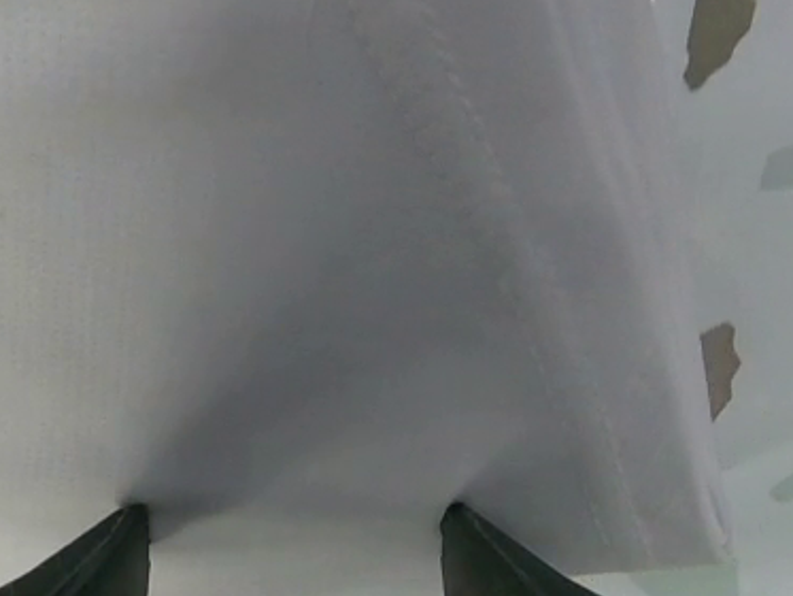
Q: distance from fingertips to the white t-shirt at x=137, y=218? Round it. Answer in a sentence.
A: The separation between the fingertips and the white t-shirt at x=137, y=218 measures 6 centimeters.
